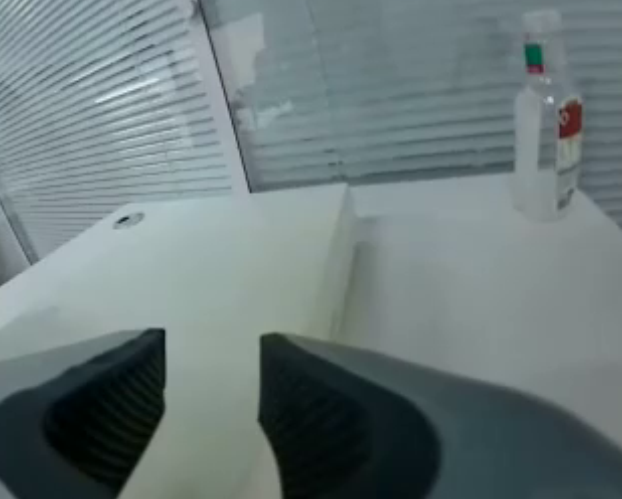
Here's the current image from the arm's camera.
Taking depth into account, the spot at 292,115 and the spot at 459,266 are 314 millimeters apart.
The range from the camera to the spot at 435,308 is 287 millimeters.
From the lens, the spot at 393,306 is about 299 millimeters away.
From the lens, the spot at 337,1 is about 349 millimeters away.
Along the camera's viewing axis, the spot at 121,385 is 72 millimeters out.
